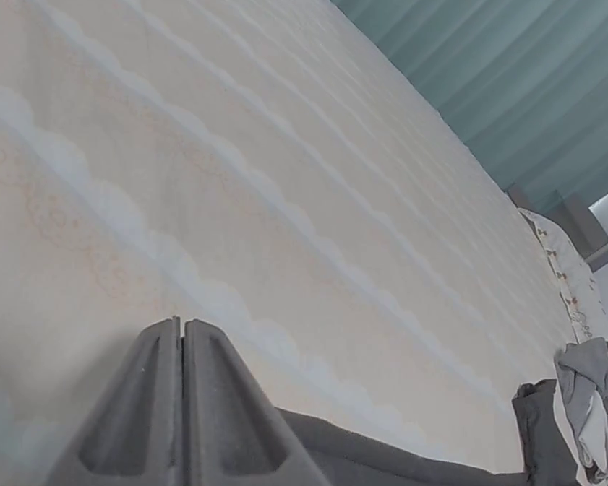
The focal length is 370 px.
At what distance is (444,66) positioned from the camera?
4.584 feet

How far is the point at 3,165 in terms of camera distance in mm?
93

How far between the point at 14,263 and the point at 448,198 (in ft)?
1.802

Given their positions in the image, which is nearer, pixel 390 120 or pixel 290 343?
pixel 290 343

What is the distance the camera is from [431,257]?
1.179 feet

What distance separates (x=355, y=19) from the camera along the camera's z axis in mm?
1308

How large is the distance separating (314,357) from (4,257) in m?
0.133

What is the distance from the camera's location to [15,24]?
0.113m

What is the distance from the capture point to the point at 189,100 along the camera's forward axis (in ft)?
0.619

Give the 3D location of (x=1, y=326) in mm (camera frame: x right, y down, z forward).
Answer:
(-76, 28, 80)

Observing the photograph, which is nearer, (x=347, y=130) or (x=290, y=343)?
(x=290, y=343)

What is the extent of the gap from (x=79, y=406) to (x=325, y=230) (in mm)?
170

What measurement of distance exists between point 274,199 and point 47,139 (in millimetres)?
124

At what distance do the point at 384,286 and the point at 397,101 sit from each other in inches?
20.80

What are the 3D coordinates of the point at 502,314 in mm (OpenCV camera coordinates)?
(244, 94, 471)

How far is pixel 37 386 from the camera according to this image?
8.3 centimetres

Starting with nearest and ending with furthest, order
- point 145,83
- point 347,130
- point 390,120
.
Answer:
1. point 145,83
2. point 347,130
3. point 390,120

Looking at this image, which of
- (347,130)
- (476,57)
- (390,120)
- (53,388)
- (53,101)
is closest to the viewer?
(53,388)

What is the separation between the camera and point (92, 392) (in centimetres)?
9.4

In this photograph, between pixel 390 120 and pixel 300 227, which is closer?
pixel 300 227

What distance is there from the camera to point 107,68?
14.9cm

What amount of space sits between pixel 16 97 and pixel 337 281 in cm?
18.3

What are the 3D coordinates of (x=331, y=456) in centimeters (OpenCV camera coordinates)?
(1.4, 8.0, 14.2)
